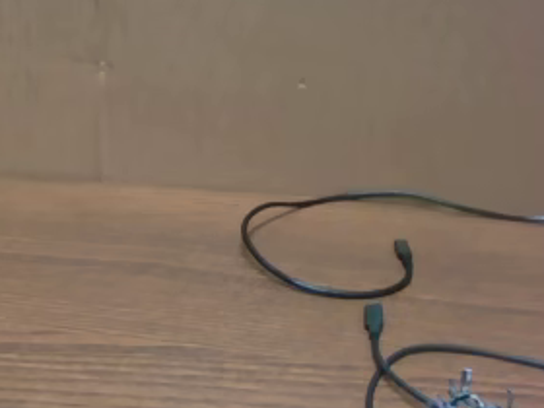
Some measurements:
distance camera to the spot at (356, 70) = 59.3 centimetres.
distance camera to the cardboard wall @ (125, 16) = 57.4 centimetres.
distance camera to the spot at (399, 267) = 52.9 centimetres.
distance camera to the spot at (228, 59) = 58.9 centimetres.
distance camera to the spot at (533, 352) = 44.2 centimetres.
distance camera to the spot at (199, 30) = 57.9 centimetres.
